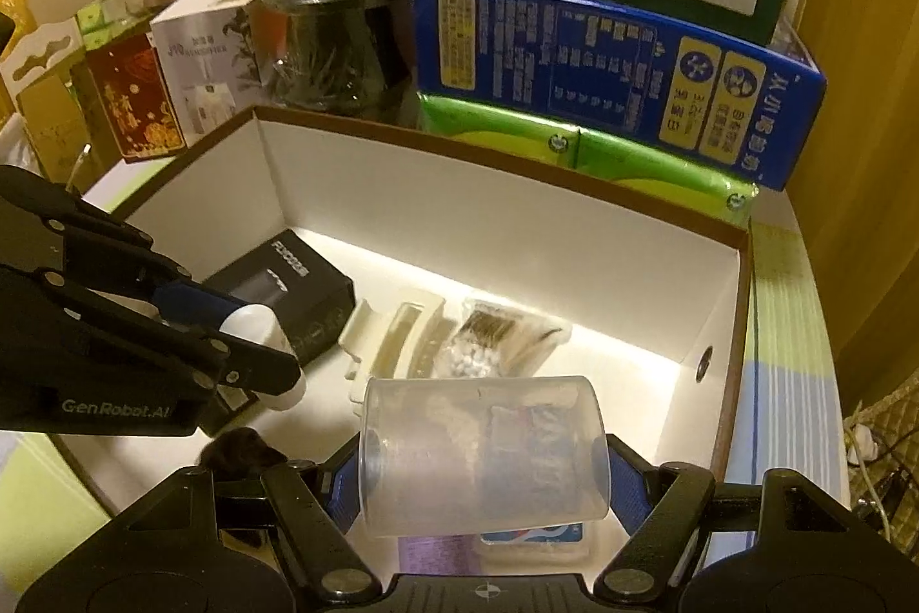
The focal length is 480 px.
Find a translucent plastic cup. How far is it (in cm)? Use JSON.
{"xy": [482, 455], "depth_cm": 12.1}
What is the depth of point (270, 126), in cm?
30.7
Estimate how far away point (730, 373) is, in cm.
17.6
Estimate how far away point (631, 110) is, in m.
0.287
